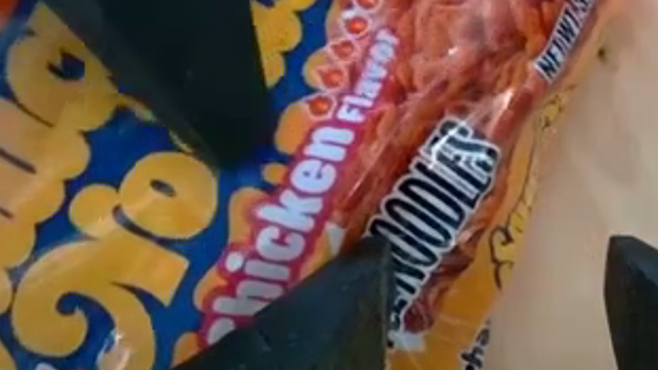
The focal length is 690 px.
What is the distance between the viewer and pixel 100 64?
0.349 feet

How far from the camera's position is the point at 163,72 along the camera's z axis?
0.309 feet

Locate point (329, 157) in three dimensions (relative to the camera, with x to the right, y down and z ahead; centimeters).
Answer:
(0.0, -0.4, 10.4)

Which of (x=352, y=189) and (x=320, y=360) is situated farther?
(x=352, y=189)

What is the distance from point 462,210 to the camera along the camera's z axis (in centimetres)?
10.8

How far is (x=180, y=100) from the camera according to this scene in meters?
0.10

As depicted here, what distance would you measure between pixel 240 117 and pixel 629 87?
8.6 centimetres

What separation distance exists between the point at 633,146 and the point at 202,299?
91 mm

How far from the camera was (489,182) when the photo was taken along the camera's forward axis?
4.32 inches

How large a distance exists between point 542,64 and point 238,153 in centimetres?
5.4

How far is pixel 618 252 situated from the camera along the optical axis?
9.6 cm

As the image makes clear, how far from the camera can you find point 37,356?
0.326 ft

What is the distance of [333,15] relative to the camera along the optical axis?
0.360 ft

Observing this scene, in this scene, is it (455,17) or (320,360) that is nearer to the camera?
(320,360)

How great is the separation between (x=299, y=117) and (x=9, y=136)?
0.04 m

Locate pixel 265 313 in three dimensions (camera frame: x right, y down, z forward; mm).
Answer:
(-7, 14, 80)

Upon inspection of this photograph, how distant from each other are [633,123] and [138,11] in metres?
0.10

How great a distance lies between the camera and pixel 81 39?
97 mm

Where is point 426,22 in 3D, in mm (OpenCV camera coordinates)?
(16, -27, 110)
